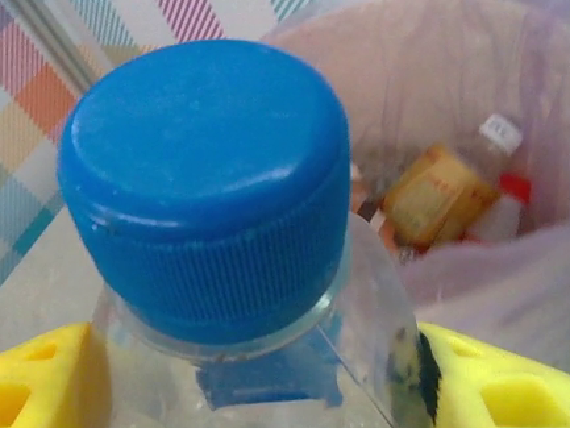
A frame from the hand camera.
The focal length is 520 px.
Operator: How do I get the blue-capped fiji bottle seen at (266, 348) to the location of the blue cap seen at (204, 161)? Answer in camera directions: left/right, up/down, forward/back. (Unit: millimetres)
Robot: left by 8 / up by 25 / back by 8
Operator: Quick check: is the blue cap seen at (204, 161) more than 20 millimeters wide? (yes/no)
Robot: yes
